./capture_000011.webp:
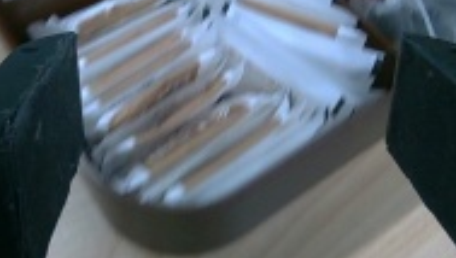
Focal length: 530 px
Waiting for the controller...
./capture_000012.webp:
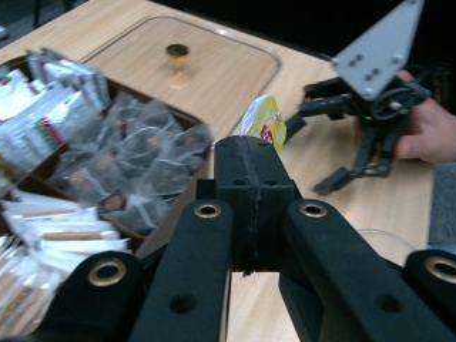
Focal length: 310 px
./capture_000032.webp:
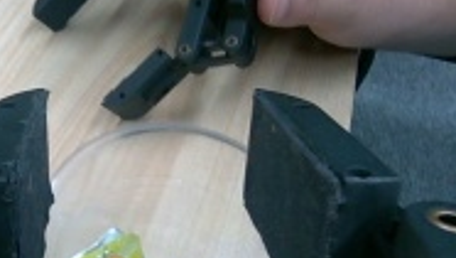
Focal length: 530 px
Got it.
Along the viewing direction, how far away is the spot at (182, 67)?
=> approx. 10.1 in
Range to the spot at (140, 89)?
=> approx. 9.9 in
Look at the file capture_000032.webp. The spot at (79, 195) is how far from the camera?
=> approx. 5.8 in
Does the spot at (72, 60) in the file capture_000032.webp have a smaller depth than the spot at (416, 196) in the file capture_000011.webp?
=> no
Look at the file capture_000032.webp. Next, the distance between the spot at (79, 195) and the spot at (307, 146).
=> approx. 3.1 in
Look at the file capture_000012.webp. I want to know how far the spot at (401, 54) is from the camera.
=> approx. 9.9 in
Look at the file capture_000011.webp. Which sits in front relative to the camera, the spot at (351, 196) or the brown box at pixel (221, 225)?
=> the brown box at pixel (221, 225)
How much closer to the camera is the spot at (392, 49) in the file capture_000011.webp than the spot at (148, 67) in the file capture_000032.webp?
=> 1.8 in
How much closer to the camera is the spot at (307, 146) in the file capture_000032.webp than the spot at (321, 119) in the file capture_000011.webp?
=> 3.8 in
